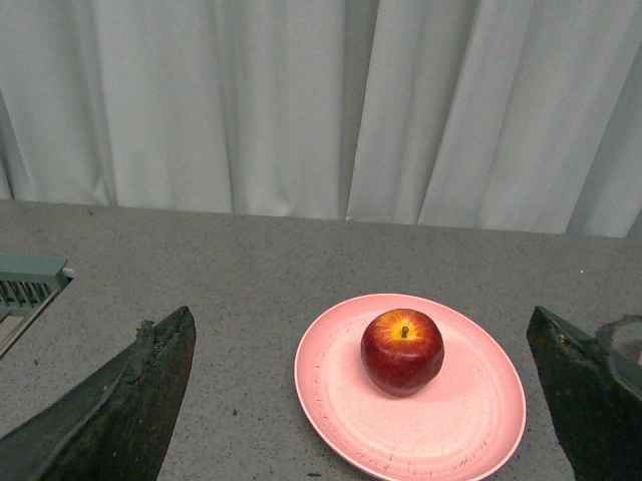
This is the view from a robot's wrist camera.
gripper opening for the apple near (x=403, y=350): 7.9 cm.
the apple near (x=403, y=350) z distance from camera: 36.6 cm.
